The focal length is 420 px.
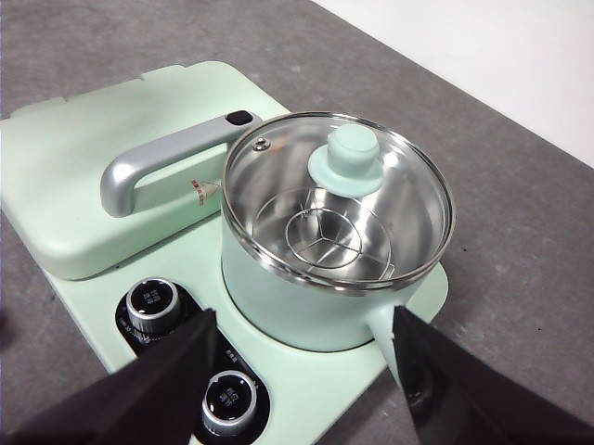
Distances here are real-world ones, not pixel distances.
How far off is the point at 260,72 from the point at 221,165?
1.064 feet

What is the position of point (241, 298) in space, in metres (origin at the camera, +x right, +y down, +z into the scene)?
(-0.044, 0.054, 0.291)

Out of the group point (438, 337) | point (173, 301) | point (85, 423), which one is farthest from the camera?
point (173, 301)

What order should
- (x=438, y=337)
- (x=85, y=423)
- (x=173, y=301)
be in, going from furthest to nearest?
(x=173, y=301)
(x=438, y=337)
(x=85, y=423)

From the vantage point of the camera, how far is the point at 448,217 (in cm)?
27.9

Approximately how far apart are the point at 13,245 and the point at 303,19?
604 mm

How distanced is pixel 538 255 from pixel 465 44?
0.364 m

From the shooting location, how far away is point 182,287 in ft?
1.015

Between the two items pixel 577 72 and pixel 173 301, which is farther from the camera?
pixel 577 72

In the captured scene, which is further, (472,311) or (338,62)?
(338,62)

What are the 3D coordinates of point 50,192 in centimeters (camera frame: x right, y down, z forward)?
(-18.4, -2.1, 30.5)

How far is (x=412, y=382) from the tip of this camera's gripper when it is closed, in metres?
0.034

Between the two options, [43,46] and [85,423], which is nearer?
[85,423]

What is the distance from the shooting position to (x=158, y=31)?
0.649 m

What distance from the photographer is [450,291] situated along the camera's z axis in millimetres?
418

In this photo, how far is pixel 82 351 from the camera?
321 millimetres

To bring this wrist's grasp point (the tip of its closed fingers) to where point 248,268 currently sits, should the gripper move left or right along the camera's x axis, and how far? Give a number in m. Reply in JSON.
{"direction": "left", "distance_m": 0.035}

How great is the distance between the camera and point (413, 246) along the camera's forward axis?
295 millimetres

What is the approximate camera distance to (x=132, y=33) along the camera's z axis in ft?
2.074

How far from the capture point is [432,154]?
561 millimetres

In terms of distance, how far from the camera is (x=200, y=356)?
10.4cm

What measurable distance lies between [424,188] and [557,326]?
0.755 feet

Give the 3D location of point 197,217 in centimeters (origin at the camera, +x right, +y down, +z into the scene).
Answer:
(-8.8, -0.3, 34.3)

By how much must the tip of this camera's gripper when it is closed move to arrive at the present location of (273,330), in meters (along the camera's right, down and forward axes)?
(-0.022, 0.046, 0.165)

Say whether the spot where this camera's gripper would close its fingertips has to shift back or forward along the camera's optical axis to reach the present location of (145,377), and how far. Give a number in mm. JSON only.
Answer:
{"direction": "back", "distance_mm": 40}

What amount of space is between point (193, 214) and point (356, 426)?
0.209m

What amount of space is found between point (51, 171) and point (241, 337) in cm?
19.1
